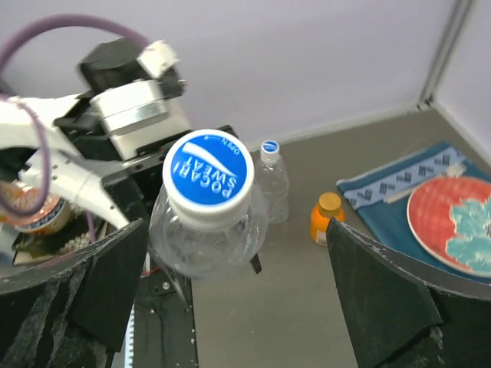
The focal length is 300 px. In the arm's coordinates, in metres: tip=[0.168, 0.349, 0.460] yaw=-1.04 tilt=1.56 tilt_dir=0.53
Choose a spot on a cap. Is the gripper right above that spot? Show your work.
Cap: at (209, 166)
Where the gripper would land: (237, 227)
Offset right in the image ≈ -0.004 m
Offset up in the image ≈ -0.006 m (as if seen from straight overhead; perspective puts the point's pixel above the landing spot)
Image right, in the arm's axes = (cos(yaw), sin(yaw)) = (cos(-1.04), sin(-1.04)) = (0.506, -0.862)
Image up, in the arm's axes = (-sin(yaw), cos(yaw)) = (0.862, 0.506)
Move = offset right × image right + offset up × image up = -0.004 × (0.506, -0.862) + (-0.006) × (0.862, 0.506) = (-0.007, 0.000) m
Goal = tip + move = (0.168, 0.349) + (-0.007, 0.000) = (0.161, 0.349) m
Length of the move = √((-0.007)² + 0.000²) = 0.007 m
Lined up (within 0.02 m)? 0.007 < 0.02, so yes
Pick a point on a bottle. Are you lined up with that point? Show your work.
Bottle: at (271, 176)
Where the gripper would land: (237, 227)
Offset right in the image ≈ 0.027 m
Offset up in the image ≈ 0.280 m
Image right, in the arm's axes = (cos(yaw), sin(yaw)) = (cos(-1.04), sin(-1.04)) = (0.506, -0.862)
Image up, in the arm's axes = (-sin(yaw), cos(yaw)) = (0.862, 0.506)
Move = offset right × image right + offset up × image up = 0.027 × (0.506, -0.862) + 0.280 × (0.862, 0.506) = (0.255, 0.118) m
Goal = tip + move = (0.168, 0.349) + (0.255, 0.118) = (0.423, 0.467) m
Length of the move = √(0.255² + 0.118²) = 0.281 m
Lined up (within 0.02 m)? 0.281 ≥ 0.02, so no
